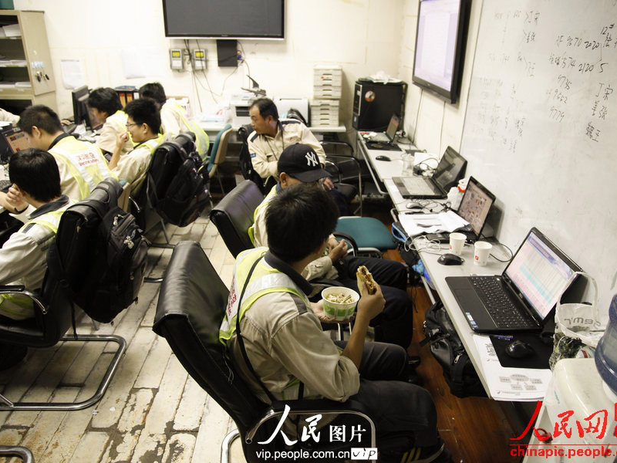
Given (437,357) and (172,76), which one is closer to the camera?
(437,357)

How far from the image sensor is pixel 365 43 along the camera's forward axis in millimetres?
4835

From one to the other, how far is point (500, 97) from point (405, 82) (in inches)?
92.2

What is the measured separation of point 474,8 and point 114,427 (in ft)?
10.3

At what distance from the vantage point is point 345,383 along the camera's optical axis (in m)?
1.31

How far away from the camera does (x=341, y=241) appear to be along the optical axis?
232 cm

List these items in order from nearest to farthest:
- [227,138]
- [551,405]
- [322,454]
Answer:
[551,405]
[322,454]
[227,138]

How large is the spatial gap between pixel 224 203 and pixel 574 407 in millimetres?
1496

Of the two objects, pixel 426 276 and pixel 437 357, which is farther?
pixel 426 276

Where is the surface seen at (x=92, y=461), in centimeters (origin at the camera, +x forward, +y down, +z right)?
(189, 99, -92)

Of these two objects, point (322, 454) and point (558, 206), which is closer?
point (322, 454)

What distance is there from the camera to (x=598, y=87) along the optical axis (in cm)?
153

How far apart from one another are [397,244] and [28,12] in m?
4.44

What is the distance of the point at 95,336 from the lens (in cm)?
261

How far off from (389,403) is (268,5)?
4370mm

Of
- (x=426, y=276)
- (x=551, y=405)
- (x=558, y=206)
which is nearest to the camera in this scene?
(x=551, y=405)

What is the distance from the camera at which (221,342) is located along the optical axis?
52.1 inches

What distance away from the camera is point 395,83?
448 centimetres

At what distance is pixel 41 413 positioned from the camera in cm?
214

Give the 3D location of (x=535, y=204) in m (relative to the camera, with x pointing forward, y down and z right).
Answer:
(1.93, -0.12, 1.02)

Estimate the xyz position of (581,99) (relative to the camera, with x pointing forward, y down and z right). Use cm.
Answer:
(162, -50, 103)

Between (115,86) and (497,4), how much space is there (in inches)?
166

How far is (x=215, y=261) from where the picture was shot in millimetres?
3535
